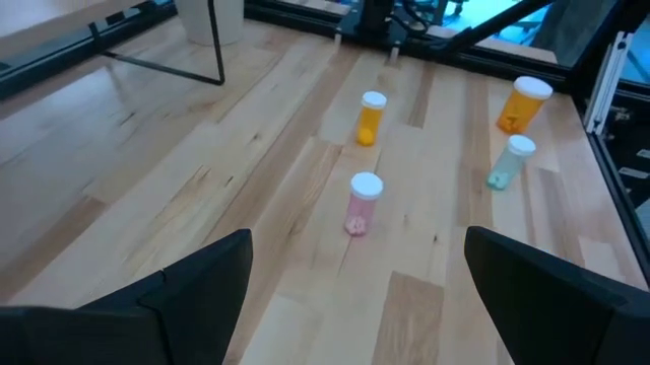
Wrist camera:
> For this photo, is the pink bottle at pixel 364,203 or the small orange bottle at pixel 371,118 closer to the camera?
I'd say the pink bottle.
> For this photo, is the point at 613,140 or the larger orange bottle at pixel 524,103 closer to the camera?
I'd say the larger orange bottle at pixel 524,103.
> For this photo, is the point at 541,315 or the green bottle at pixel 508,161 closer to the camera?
I'd say the point at 541,315.
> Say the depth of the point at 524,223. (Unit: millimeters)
The depth is 343 mm.
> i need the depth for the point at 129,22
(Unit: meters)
Estimated at 0.541 m.
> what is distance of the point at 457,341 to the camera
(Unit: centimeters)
25.2 cm or so.
